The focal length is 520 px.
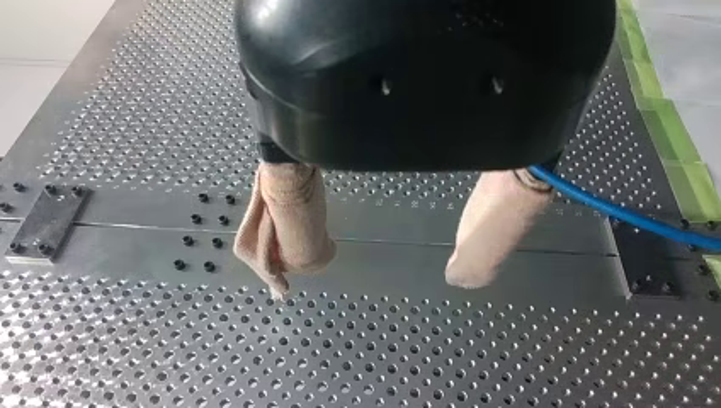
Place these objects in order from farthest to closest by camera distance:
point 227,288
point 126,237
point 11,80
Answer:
point 11,80 → point 126,237 → point 227,288

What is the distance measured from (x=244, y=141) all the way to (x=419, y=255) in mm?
267

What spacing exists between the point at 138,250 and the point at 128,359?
0.121 meters

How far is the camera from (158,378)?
45.1 cm

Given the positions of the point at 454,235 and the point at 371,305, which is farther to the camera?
the point at 454,235

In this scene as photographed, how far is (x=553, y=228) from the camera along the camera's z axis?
55.8cm

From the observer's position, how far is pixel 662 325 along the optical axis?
1.600 feet

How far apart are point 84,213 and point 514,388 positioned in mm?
477

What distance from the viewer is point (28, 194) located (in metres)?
0.581

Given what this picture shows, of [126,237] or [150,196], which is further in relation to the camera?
[150,196]

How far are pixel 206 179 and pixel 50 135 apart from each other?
21.9 cm

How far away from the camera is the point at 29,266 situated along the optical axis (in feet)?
1.714

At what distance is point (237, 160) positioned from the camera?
619 millimetres

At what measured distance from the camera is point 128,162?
616 mm

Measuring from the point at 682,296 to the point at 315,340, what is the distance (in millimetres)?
359

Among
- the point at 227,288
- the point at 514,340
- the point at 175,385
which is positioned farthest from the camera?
the point at 227,288

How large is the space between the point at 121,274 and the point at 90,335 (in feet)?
0.220

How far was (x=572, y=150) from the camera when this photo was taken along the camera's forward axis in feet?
2.083

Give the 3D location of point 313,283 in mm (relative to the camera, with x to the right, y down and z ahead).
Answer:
(-52, 63, 513)

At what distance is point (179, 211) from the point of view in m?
0.569

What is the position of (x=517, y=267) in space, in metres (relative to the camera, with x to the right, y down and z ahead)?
(0.154, 0.049, 0.527)

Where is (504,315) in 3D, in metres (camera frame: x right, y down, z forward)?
(0.131, 0.091, 0.493)

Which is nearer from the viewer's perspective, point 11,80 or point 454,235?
point 454,235
